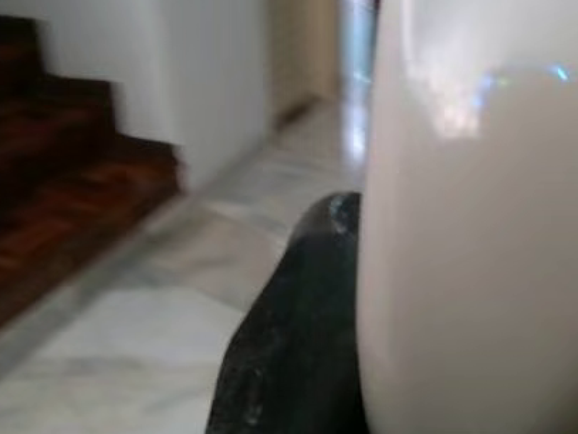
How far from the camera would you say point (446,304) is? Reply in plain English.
Depth: 2.4 inches.
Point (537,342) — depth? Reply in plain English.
Depth: 2.3 inches.
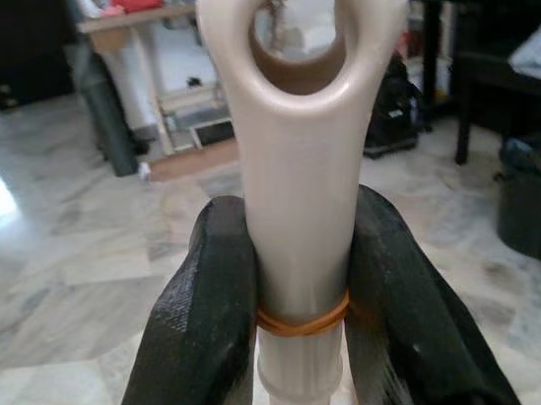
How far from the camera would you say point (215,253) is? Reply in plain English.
Depth: 2.8 inches.
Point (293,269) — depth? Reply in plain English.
Depth: 3.0 inches.
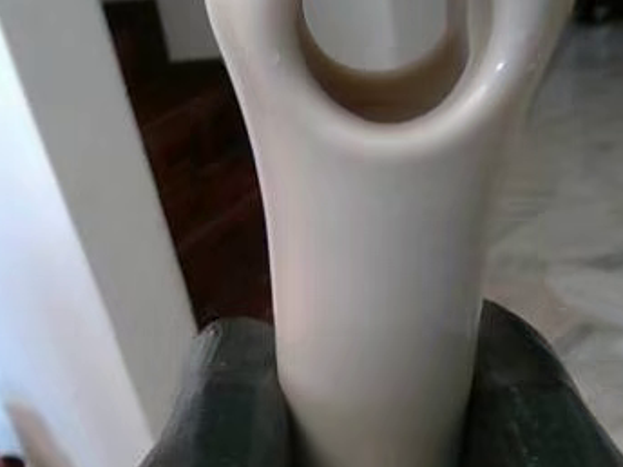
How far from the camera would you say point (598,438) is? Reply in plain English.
Depth: 3.0 inches.
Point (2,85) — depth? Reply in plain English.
Depth: 32.2 inches.
